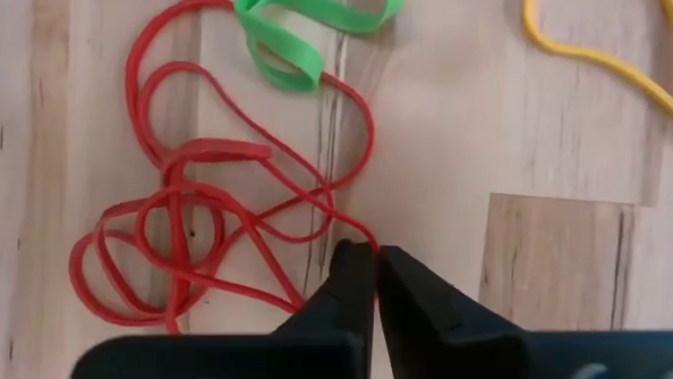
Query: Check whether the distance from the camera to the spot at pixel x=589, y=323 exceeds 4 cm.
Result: Yep.
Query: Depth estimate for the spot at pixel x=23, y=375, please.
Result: Its depth is about 13 cm.
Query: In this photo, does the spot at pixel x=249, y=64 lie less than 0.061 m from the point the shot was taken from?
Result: Nope.
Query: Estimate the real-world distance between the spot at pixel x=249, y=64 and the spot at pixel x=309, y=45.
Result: Estimated: 2 cm.
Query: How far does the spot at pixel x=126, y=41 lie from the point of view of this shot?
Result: 11 cm.
